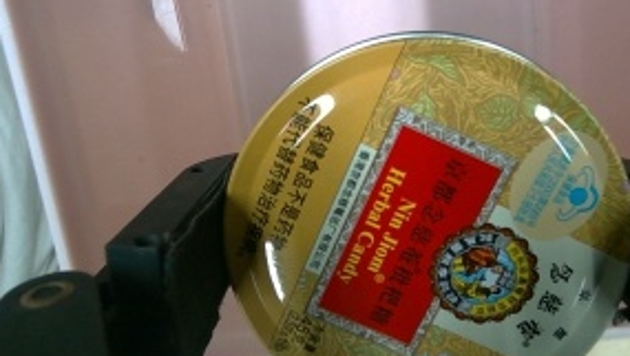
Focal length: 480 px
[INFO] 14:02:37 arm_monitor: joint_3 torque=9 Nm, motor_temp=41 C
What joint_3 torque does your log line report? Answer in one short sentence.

The joint_3 torque is 9 Nm.

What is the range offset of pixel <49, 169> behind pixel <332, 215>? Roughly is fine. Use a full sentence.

The depth of pixel <49, 169> exceeds that of pixel <332, 215> by 181 mm.

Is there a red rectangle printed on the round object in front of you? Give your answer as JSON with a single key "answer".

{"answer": "yes"}

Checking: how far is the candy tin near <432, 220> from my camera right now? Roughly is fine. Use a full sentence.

Seen from the camera, the candy tin near <432, 220> lies at a depth of 71 mm.

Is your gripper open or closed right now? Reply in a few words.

Open, around the round tin

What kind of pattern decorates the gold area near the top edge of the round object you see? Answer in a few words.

Green and gold leaves

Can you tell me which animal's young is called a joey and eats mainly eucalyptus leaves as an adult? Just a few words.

The koala

